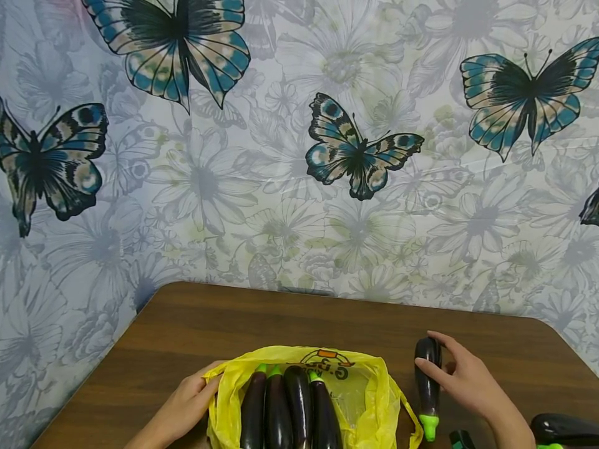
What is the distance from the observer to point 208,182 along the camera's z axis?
0.597 m

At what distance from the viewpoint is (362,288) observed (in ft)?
2.394

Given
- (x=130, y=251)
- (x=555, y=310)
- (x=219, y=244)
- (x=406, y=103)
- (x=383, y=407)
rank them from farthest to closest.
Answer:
(x=555, y=310)
(x=219, y=244)
(x=130, y=251)
(x=406, y=103)
(x=383, y=407)

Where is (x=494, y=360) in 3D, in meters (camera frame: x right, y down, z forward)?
(0.405, 0.313, 0.564)

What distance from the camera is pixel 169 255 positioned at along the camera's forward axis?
70.7 centimetres

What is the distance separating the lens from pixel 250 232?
25.55 inches

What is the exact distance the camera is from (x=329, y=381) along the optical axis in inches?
20.56

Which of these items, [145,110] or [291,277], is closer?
[145,110]

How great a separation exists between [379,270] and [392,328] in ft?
0.487

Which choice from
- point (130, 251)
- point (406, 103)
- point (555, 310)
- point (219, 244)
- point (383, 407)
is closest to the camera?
point (383, 407)

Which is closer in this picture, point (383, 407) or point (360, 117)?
point (383, 407)

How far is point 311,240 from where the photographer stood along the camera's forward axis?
2.263 ft

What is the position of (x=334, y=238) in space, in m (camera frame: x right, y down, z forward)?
(0.083, 0.036, 0.673)

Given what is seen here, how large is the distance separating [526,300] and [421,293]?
303mm

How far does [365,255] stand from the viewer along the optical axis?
684mm

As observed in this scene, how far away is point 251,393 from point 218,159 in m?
0.458

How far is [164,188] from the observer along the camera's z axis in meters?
0.624

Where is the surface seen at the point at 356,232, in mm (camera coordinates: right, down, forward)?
(127, 20, 635)

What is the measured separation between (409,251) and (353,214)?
17.3 centimetres

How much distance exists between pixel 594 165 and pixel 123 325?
3.223 ft

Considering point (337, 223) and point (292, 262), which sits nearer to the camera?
point (337, 223)

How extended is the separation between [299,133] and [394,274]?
0.427 metres

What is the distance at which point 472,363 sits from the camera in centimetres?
41.5
